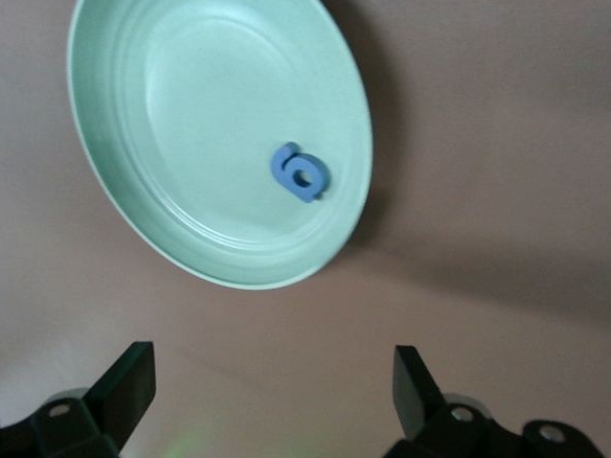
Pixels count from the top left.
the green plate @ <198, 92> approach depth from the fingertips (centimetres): 8.8
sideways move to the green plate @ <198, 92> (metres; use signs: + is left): 0.051
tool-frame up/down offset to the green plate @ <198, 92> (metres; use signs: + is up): 0.126
